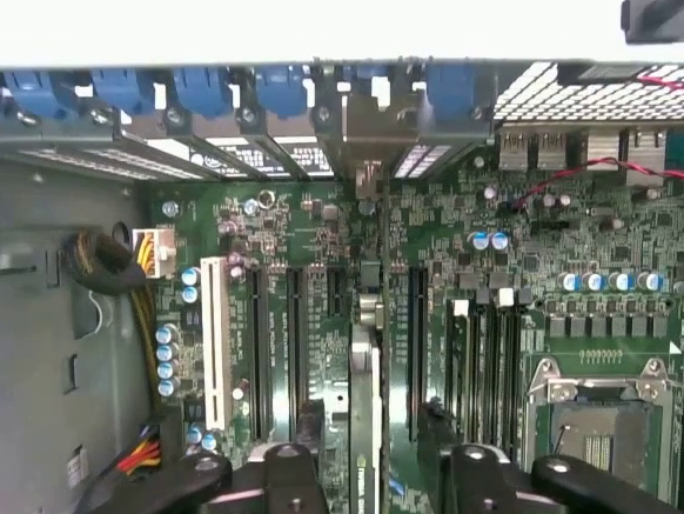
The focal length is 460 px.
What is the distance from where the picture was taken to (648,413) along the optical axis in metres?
0.232

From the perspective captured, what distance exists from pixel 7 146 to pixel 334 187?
136mm

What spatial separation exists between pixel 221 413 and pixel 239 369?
0.023 m

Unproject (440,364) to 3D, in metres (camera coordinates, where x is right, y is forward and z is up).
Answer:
(0.051, 0.237, -0.055)

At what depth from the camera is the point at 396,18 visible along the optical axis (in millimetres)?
83

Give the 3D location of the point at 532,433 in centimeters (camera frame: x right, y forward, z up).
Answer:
(10.0, 23.6, -9.2)

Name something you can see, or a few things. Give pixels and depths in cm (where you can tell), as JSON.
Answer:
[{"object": "blue clips", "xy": [283, 94], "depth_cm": 11.5}, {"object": "motherboard", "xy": [541, 278], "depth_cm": 23.2}, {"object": "gpu", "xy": [364, 442]}]

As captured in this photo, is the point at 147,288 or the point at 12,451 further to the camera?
the point at 147,288

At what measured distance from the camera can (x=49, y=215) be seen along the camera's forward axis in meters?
0.173

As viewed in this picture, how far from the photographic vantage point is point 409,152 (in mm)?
148

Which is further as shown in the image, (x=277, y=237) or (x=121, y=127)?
(x=277, y=237)

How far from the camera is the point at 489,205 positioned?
23.1 centimetres

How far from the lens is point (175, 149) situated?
15.4 cm

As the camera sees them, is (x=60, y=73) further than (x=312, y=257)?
No

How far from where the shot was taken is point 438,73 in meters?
0.109

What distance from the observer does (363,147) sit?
0.140 m

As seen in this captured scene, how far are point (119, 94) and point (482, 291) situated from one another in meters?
0.168

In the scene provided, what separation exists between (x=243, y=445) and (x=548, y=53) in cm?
22.7
